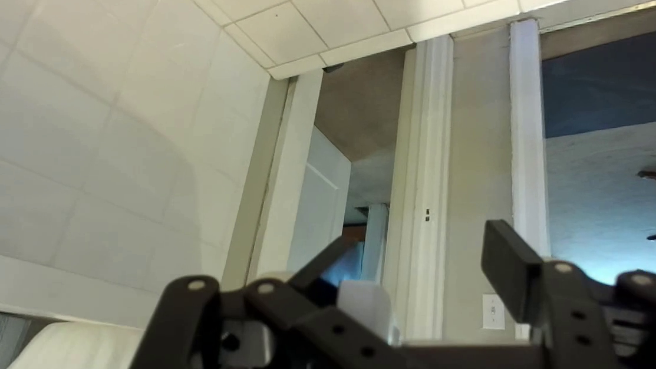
Of point [328, 191] and point [619, 262], the one in front from the camera's view is point [328, 191].
Measured from the camera, point [646, 12] is 1.68 meters away.
Between point [638, 26] and point [564, 277], the one more in the foreground is point [564, 277].
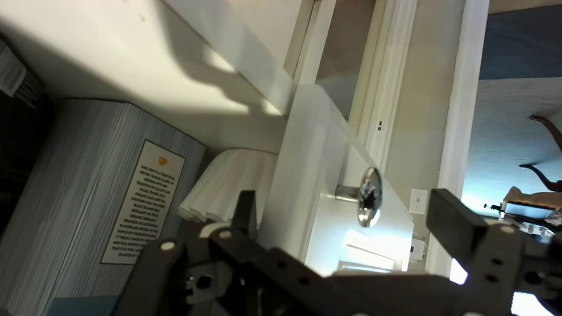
Of point [216, 59] and point [23, 40], the one in front from the camera's view is point [216, 59].
Measured from the camera, point [398, 293] is 0.09 meters away.
Between point [101, 283] and point [485, 94], the one more in the foreground is point [101, 283].
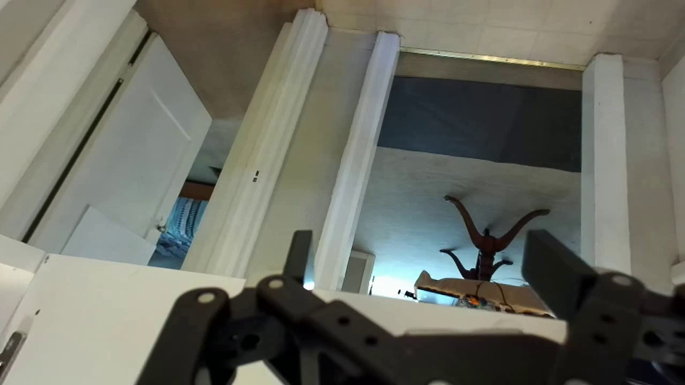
Of point [494, 68] and point [514, 214], the one in front from the camera's view is point [494, 68].
Measured from the camera, point [306, 42] is 1.73 meters away.
Between point [194, 58] and point [280, 28], the one more in the foreground is point [280, 28].
